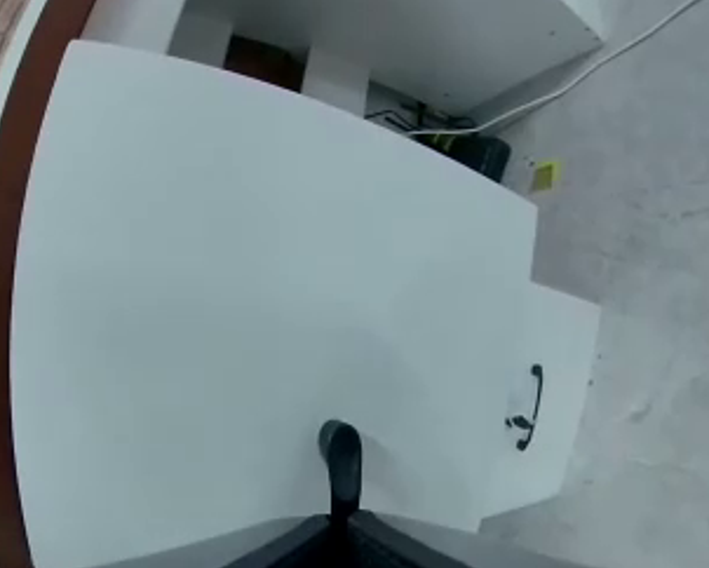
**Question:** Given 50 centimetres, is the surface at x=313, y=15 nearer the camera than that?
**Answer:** no

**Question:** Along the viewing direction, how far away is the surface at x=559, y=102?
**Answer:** Measured from the camera, the surface at x=559, y=102 is 62 centimetres away.

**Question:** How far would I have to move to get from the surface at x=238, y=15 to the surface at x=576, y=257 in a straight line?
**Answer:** The actual distance between the surface at x=238, y=15 and the surface at x=576, y=257 is close to 78 centimetres.

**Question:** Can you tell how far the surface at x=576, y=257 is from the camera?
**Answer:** The z-distance from the camera to the surface at x=576, y=257 is 54 centimetres.

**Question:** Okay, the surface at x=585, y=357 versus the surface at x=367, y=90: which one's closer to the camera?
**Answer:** Comparing how far the surface at x=585, y=357 and the surface at x=367, y=90 are from the camera, the nearer is the surface at x=585, y=357.

